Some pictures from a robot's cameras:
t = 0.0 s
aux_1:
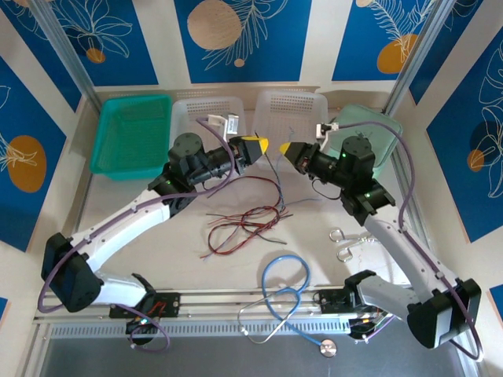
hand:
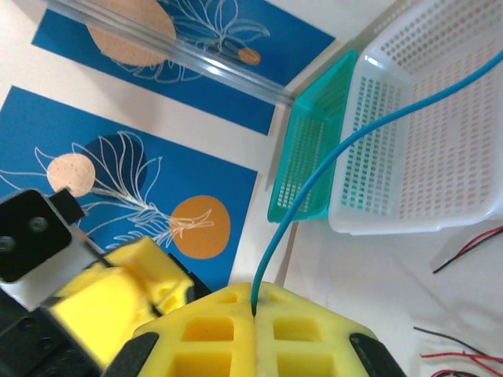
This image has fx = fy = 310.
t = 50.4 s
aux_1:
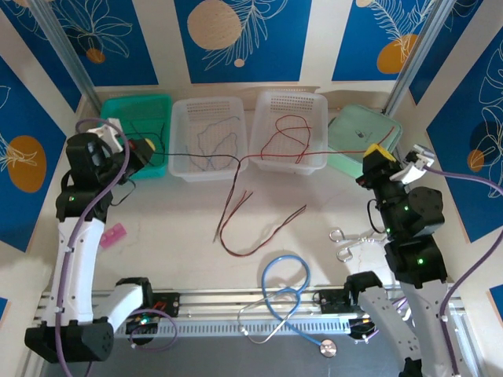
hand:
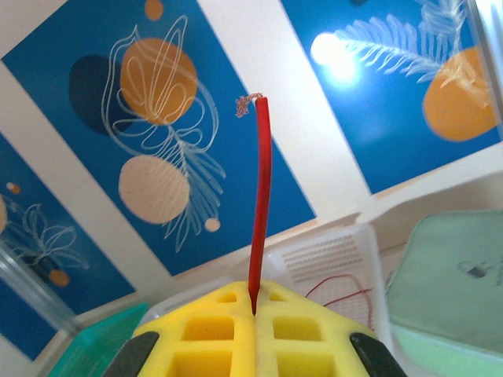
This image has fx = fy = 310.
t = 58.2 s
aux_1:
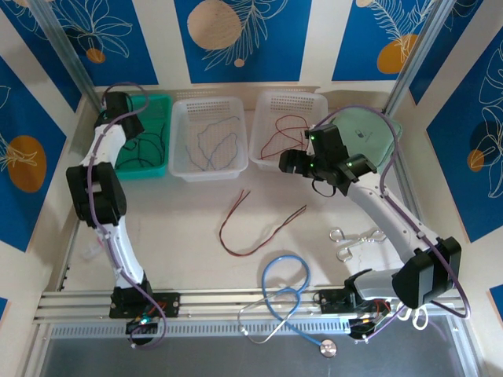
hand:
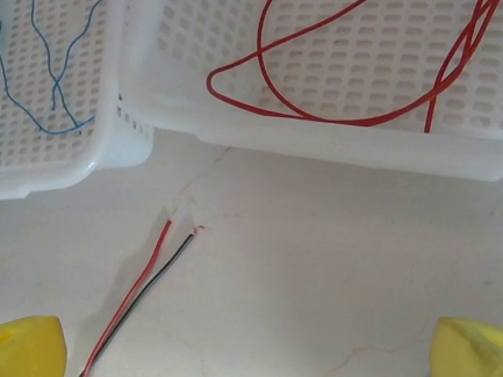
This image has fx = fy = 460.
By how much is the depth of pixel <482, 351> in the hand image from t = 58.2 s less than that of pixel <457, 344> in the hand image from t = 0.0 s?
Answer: 0.282 m.
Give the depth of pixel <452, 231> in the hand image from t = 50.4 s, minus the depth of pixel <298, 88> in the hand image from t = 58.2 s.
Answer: 0.177 m.
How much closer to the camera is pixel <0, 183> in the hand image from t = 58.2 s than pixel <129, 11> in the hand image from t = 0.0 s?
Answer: 0.451 m.
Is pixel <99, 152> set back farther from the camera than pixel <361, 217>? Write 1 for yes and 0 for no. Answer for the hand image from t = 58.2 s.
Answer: 0
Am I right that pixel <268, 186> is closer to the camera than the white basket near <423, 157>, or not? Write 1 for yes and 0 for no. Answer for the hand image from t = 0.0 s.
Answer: 0
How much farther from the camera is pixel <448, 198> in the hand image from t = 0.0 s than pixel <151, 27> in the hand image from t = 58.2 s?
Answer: 0.157 m.
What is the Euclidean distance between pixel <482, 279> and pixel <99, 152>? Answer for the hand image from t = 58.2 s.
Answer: 0.233 m.
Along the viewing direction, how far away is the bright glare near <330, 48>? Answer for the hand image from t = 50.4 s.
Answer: 0.543 m.
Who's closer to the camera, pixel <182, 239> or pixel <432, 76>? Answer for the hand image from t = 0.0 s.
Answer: Pixel <432, 76>.
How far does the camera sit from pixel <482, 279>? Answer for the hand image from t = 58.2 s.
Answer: 0.269 m.
